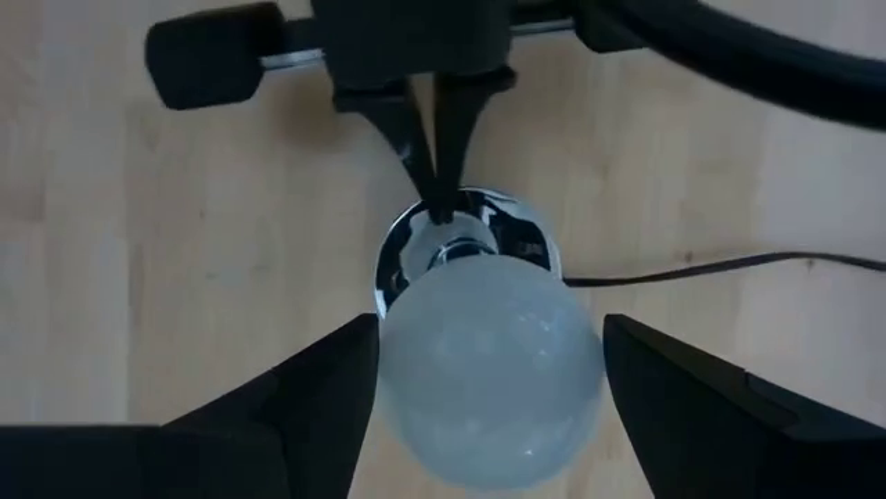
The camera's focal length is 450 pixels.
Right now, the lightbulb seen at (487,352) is 0.7 cm from the gripper tips.
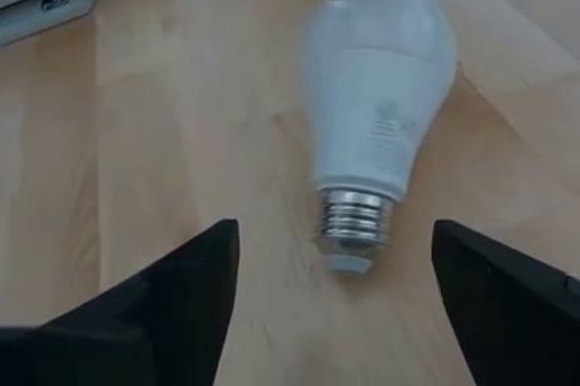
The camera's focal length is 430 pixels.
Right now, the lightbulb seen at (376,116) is 4.9 cm from the gripper tips.
